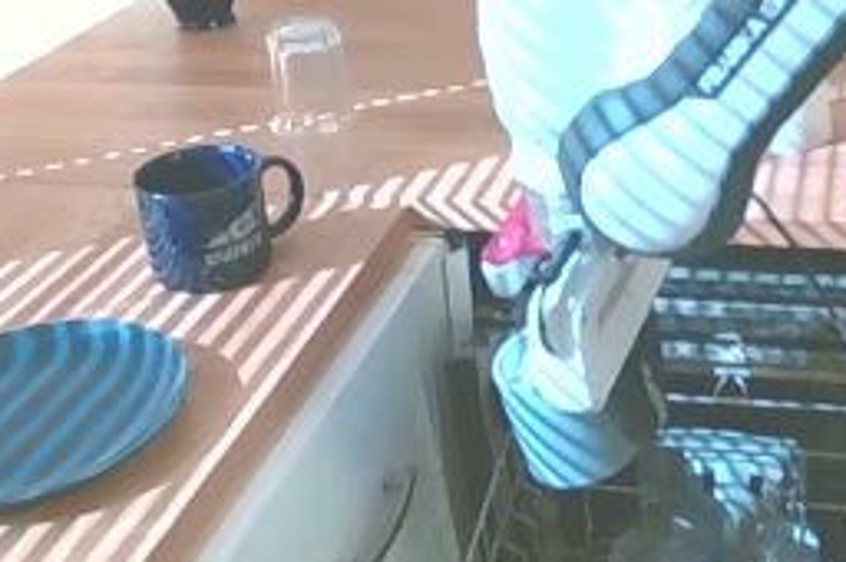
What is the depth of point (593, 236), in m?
0.785
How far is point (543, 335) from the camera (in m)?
0.760
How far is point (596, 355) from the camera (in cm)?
78.6
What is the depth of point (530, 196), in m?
0.791
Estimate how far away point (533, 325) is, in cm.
77.3
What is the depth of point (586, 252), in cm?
79.3
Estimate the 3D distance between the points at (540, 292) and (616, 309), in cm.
7.6
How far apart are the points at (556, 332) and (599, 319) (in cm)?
4.1
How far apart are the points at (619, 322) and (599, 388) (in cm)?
4.7
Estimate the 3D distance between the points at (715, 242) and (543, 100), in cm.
13.8
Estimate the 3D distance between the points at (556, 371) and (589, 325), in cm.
3.4
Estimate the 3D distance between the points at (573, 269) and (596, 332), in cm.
4.0
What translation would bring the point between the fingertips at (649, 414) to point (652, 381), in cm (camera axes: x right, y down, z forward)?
-0.1, -2.7, -2.7
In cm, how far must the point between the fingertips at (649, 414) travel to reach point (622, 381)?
4.8
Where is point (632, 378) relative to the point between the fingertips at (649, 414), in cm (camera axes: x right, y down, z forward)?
-1.6, -3.2, -3.9
